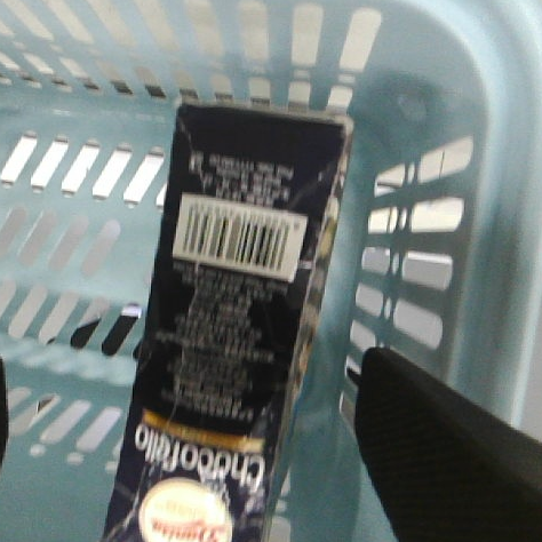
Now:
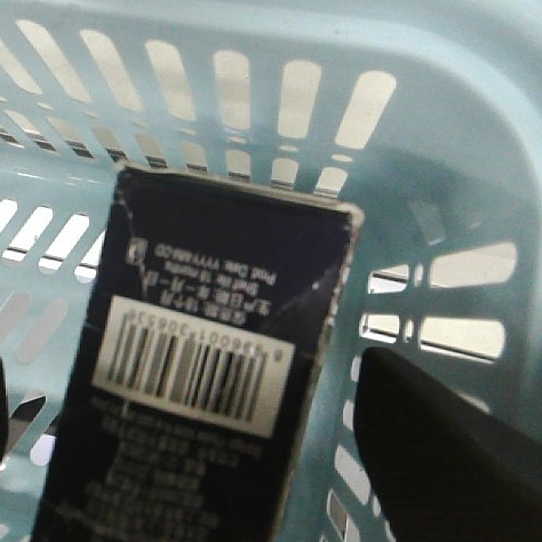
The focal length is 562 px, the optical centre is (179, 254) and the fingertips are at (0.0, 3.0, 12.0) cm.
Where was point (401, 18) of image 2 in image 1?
out of view
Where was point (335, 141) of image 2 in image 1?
[340, 65]
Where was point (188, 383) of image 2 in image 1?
[237, 248]
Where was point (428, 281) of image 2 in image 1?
[418, 176]
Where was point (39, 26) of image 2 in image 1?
out of view
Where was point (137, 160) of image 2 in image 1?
[173, 93]
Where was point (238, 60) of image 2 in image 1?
[257, 5]
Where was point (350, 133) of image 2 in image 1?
[351, 57]
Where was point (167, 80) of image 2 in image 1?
[199, 25]
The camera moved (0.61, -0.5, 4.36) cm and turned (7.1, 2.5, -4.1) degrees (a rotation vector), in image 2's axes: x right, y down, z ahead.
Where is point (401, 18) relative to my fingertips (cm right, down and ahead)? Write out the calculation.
Match in image 1: out of view, so can't triangulate
Depth by eye ≈ 10.6 cm
Right of the camera = (x - centre x) · depth / focal length = (401 - 179) · 10.6 / 562 = 4.2 cm
Down from the camera = (y - centre y) · depth / focal length = (18 - 254) · 10.6 / 562 = -4.5 cm
From the fingertips = (right, down, depth) - fingertips = (4.2, -4.5, 10.6) - (0.0, 3.0, 12.0) = (4.2, -7.5, -1.4) cm
Is that point where the fingertips would close? no
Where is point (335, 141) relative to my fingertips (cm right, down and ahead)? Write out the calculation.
Match in image 1: (340, 65)
Lens distortion: small
With the camera's turn undone = (340, 65) rotated by (-7.1, -2.5, 4.1) degrees = (319, 152)
Shift in x = 319 - 335 = -16 px
Pixels from centre = 319 - 179 = 140 px
Depth = (focal length · move right - pixels from centre · move ahead) / shift = (562 · 0.61 - 140 · 4.36) / (-16) = (342.82 - 610.4) / (-16) = -267.58 / (-16) = 16.7 cm
Right of the camera = (x - centre x) · depth / focal length = (335 - 179) · 16.7 / 562 = 4.6 cm
Down from the camera = (y - centre y) · depth / focal length = (141 - 254) · 16.7 / 562 = -3.4 cm
From the fingertips = (right, down, depth) - fingertips = (4.6, -3.4, 16.7) - (0.0, 3.0, 12.0) = (4.6, -6.4, 4.7) cm
Is that point where the fingertips would close? no
